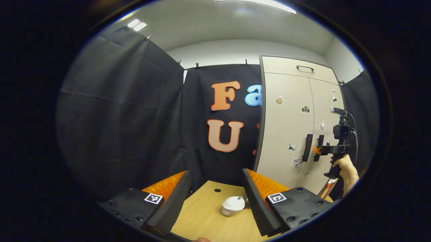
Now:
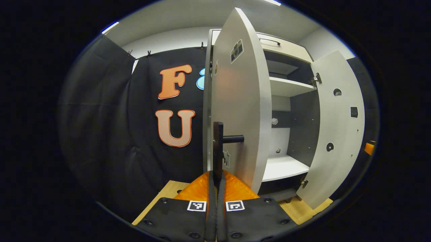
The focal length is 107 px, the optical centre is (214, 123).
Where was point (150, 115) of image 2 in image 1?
[200, 123]
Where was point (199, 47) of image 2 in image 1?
[243, 65]
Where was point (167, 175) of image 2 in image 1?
[206, 175]
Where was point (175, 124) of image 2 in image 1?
[225, 133]
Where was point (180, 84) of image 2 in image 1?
[231, 99]
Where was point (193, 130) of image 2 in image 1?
[240, 139]
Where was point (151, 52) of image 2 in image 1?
[199, 64]
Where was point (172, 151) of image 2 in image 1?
[217, 155]
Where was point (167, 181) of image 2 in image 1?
[205, 181]
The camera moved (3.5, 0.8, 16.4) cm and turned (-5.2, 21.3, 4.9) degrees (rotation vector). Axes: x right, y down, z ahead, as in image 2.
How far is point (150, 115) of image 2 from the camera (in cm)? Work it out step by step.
In image 1: (200, 123)
Lens distortion: too large to triangulate
Depth by eye: about 79.9 cm
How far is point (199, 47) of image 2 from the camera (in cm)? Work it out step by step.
In image 1: (243, 65)
Lens distortion: too large to triangulate
Depth by eye: about 78.9 cm
